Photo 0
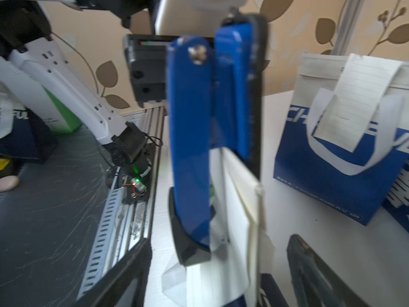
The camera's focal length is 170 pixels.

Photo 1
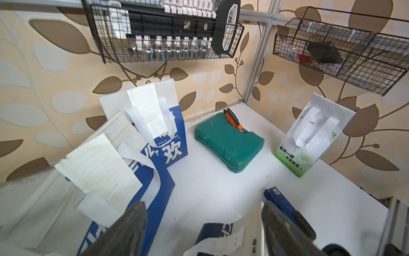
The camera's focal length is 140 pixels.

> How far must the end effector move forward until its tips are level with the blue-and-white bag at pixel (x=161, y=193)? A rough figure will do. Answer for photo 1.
180 millimeters
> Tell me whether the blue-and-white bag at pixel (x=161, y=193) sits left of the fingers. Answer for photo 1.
yes
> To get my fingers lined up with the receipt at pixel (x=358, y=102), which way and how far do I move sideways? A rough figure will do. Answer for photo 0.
238 millimeters right
